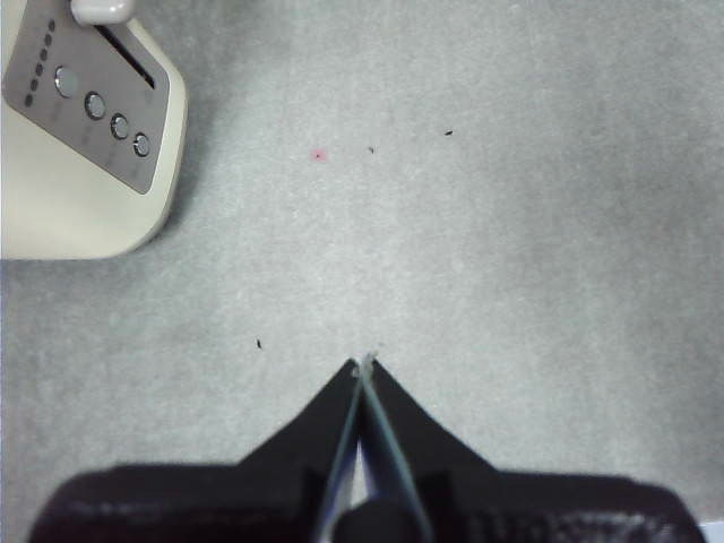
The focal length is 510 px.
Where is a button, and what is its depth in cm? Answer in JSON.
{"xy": [66, 79], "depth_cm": 23.8}
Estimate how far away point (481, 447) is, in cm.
29.3
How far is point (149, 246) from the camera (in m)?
0.353
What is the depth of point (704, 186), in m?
0.311
